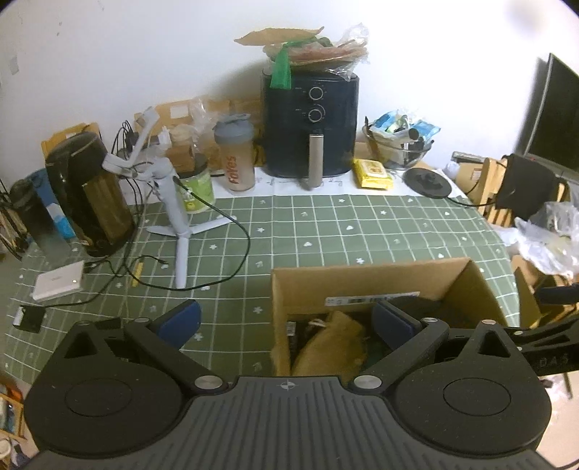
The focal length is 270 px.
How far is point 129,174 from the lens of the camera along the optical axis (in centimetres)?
37.1

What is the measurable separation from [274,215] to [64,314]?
521mm

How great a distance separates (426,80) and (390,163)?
1.432ft

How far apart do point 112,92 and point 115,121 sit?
5.39 inches

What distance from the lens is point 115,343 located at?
0.08m

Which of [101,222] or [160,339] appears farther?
[101,222]

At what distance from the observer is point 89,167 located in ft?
1.31

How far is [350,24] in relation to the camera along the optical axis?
2.215ft

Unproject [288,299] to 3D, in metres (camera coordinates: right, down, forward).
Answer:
(0.001, 0.069, 0.311)

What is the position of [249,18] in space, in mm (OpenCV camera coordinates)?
(-129, -753, 673)

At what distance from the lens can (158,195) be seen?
430 millimetres

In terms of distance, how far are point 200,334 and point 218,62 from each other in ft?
2.89

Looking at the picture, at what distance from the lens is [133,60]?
2.386 ft

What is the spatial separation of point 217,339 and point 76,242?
0.48 meters

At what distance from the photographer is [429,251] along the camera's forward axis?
20.61 inches

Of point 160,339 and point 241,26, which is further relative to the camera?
point 241,26

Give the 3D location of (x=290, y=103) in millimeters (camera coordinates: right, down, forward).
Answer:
(7, -314, 557)

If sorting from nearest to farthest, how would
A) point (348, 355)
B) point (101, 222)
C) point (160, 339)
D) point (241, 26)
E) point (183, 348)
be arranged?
point (160, 339)
point (348, 355)
point (183, 348)
point (101, 222)
point (241, 26)

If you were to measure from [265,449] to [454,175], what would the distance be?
3.806 ft

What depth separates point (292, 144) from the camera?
632 millimetres

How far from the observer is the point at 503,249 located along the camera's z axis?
1.711ft

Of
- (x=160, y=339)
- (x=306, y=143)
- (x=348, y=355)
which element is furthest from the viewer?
(x=306, y=143)
